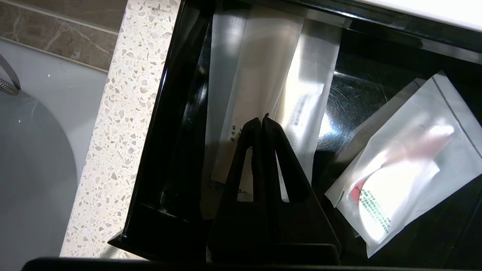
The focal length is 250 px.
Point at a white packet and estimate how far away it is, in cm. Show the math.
Position in the image: (417, 162)
Endpoints: (340, 211), (472, 113)
Apparent size = sqrt((472 - 340)**2 + (211 - 113)**2) = 164 px
Real size ~ 9.0 cm
Depth = focal length * real size / apparent size = 250 * 9.0 / 164 = 13.7 cm
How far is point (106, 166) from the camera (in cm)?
19.1
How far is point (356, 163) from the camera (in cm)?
13.8
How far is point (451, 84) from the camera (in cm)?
13.1
